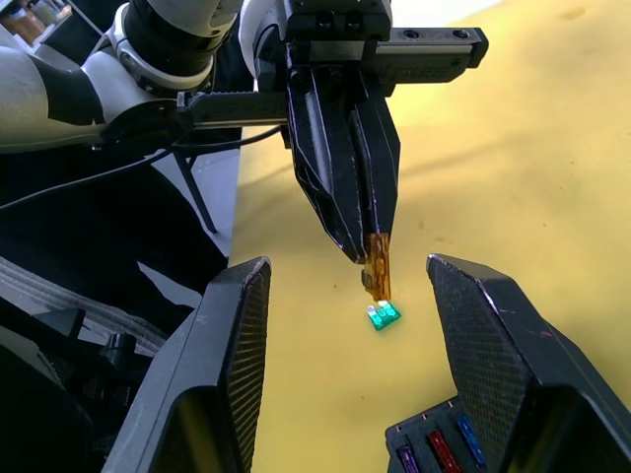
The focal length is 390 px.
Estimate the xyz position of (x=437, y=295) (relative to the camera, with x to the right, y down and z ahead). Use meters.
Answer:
(0.034, 0.017, 0.105)

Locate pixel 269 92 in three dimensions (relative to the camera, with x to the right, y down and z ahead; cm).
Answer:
(-1.8, -5.7, 15.1)

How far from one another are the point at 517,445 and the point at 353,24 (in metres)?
0.128

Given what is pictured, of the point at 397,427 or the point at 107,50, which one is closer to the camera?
the point at 397,427

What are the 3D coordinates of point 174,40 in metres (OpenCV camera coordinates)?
(-0.090, -0.123, 0.239)

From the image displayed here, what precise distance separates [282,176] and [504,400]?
0.325 metres

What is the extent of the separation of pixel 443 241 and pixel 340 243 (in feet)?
0.540

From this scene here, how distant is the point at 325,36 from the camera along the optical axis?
0.419 feet

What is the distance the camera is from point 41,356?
0.839ft

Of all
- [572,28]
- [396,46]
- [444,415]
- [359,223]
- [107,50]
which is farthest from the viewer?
[572,28]

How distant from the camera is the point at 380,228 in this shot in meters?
0.110

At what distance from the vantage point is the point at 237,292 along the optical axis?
0.073m

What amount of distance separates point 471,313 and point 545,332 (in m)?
0.015

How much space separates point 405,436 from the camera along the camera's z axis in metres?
0.179

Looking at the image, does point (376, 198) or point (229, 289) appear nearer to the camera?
point (229, 289)

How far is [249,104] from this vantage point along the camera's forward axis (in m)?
0.150

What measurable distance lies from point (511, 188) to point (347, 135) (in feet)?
0.611

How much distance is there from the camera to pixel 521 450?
6.3cm

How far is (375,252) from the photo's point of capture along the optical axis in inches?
4.21

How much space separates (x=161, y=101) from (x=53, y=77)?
0.226 ft

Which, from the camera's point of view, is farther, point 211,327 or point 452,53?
point 452,53

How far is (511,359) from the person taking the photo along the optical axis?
6.2 centimetres

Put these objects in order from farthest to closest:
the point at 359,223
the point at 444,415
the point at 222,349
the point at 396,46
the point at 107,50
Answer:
the point at 107,50 → the point at 444,415 → the point at 396,46 → the point at 359,223 → the point at 222,349
